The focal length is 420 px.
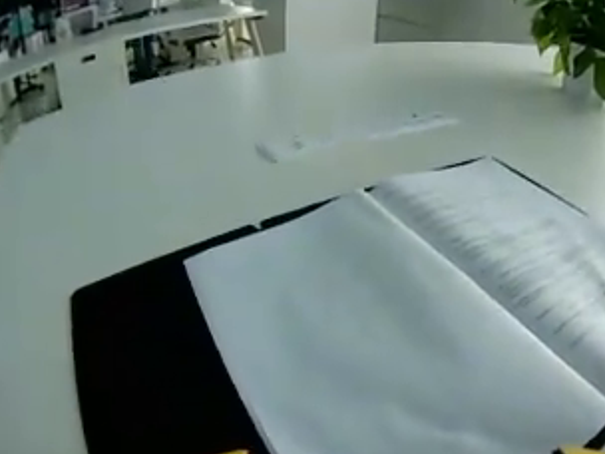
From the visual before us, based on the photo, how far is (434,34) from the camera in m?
3.010

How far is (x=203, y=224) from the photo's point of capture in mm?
399

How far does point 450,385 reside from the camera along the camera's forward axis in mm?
226

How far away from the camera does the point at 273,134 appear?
56.9 centimetres

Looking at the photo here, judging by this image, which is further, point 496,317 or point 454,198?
point 454,198

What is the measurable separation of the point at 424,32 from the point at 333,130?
10.022 feet

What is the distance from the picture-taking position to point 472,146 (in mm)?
513

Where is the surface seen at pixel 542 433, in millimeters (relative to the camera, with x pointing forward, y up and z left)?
(188, -118, -131)

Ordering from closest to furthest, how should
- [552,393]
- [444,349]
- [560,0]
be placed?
[552,393] < [444,349] < [560,0]

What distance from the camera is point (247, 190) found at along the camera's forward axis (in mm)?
446

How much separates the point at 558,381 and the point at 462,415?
0.069 meters

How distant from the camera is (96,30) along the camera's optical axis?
2646mm

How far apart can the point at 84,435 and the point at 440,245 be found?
303mm

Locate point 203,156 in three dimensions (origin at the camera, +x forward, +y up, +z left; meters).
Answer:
(0.527, 0.091, 0.129)

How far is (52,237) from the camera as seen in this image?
0.410 m

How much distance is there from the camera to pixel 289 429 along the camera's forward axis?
21.9cm

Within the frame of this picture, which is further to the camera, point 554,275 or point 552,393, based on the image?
point 554,275

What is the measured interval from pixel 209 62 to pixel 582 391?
13.852 ft

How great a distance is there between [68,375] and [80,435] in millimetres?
54

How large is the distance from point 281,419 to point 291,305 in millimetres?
91

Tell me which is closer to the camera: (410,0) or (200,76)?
(200,76)

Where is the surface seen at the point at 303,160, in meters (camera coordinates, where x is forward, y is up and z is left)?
(0.496, 0.079, 0.000)

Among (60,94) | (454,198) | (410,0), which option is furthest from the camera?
(410,0)
